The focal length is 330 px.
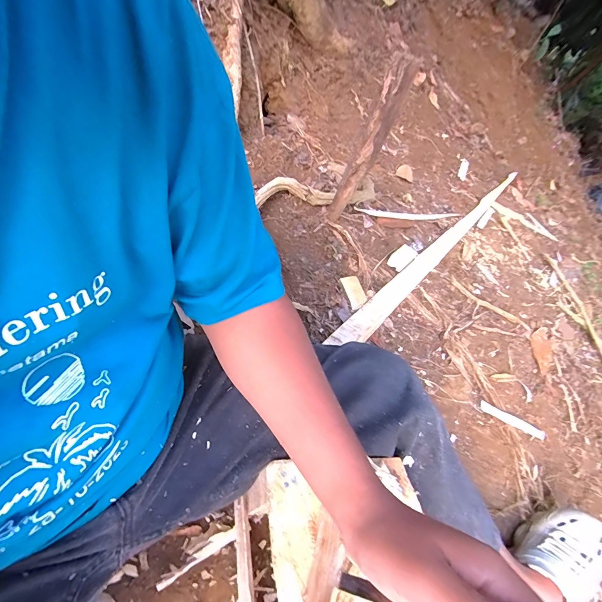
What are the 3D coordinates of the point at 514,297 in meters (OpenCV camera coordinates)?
(0.651, -0.010, 1.001)

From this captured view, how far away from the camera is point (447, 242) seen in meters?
1.091

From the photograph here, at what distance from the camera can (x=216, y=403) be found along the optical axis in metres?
0.387

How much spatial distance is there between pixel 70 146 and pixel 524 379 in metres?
0.965

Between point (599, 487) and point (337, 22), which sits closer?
point (599, 487)

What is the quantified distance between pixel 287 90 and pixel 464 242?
0.781 m

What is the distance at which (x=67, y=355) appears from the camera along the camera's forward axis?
0.217 metres

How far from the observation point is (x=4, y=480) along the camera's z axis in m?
0.178

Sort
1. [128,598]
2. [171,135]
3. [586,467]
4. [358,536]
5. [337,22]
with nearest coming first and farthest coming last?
1. [171,135]
2. [358,536]
3. [128,598]
4. [586,467]
5. [337,22]

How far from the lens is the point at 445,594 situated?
175 mm

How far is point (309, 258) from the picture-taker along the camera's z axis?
2.807 ft

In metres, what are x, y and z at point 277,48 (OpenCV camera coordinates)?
(-0.075, -0.788, 1.023)

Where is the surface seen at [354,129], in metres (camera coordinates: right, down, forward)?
(0.219, -0.700, 1.336)

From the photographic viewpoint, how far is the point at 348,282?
79.9cm

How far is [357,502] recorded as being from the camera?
0.745 feet

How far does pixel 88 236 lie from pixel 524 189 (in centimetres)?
219.5

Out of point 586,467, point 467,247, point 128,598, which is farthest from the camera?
point 467,247

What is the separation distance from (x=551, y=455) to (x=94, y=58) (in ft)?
3.303

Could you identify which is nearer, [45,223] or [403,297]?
[45,223]

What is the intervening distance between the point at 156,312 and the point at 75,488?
129 mm

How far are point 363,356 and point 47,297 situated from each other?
362mm

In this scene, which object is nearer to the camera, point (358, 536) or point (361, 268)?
point (358, 536)

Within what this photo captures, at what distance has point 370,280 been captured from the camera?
86.4cm
